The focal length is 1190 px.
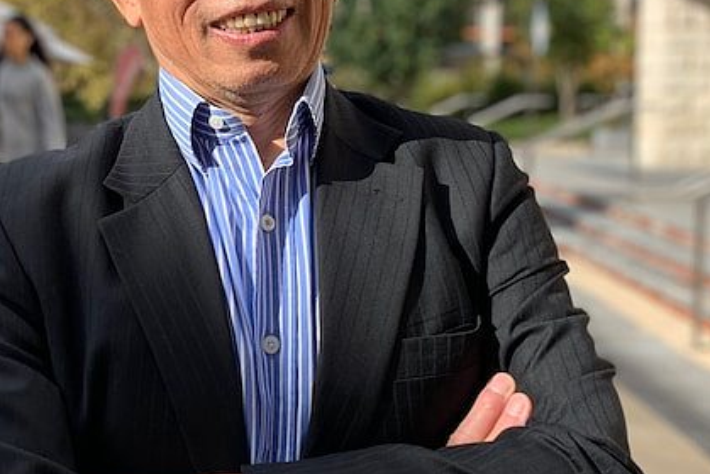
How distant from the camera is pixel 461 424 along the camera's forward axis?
1.28 metres

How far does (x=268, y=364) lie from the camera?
4.04ft

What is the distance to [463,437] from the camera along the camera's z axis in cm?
126

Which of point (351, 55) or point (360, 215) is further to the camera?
point (351, 55)

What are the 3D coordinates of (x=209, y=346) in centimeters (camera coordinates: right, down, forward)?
(-14, 11, 118)

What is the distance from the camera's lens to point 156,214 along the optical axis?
1228 mm

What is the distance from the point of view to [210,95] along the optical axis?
126 cm

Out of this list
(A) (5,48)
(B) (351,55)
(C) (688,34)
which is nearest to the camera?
(A) (5,48)

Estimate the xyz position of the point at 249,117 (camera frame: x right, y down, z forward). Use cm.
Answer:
(-11, -13, 128)

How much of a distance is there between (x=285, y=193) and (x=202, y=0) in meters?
0.23

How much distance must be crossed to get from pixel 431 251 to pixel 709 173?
13757mm

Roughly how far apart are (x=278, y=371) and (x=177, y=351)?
12cm

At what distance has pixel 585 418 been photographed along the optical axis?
4.14ft

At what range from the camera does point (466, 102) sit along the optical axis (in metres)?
25.9

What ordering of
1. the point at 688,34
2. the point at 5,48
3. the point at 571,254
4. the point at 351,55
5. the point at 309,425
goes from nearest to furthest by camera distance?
the point at 309,425
the point at 5,48
the point at 571,254
the point at 688,34
the point at 351,55

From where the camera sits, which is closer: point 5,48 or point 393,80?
point 5,48

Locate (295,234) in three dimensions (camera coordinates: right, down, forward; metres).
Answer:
(-0.06, 0.00, 1.27)

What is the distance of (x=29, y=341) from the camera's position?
1190mm

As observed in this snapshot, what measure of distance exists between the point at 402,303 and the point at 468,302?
10 centimetres

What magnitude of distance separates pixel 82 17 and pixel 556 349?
2412 centimetres

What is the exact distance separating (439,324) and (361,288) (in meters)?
0.10

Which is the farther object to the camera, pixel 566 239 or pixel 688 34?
pixel 688 34

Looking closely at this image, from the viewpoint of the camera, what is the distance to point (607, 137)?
19.6m
